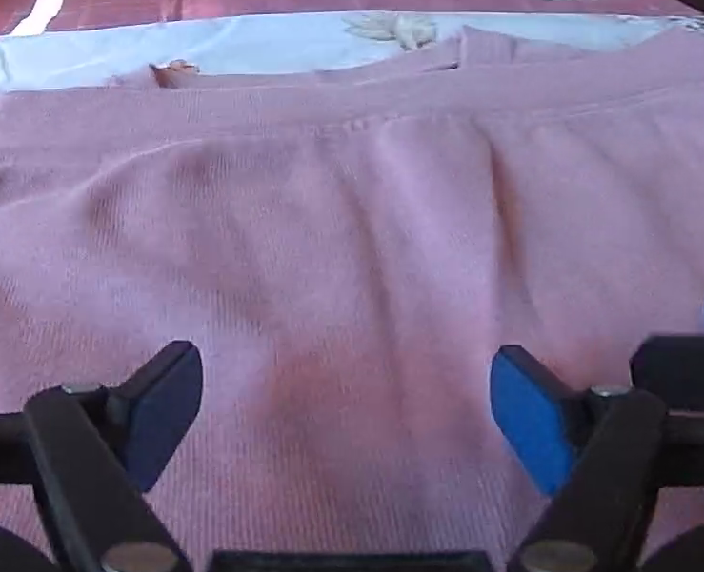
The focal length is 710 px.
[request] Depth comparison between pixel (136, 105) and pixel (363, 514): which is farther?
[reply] Pixel (136, 105).
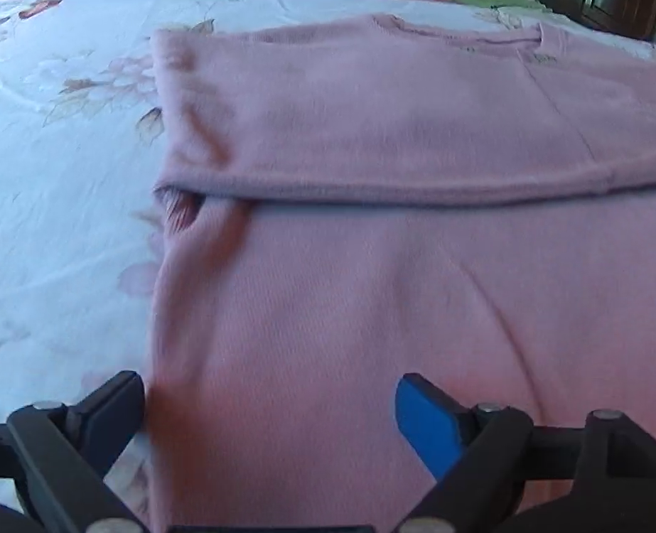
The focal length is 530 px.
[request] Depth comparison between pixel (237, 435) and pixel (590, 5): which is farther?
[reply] Pixel (590, 5).
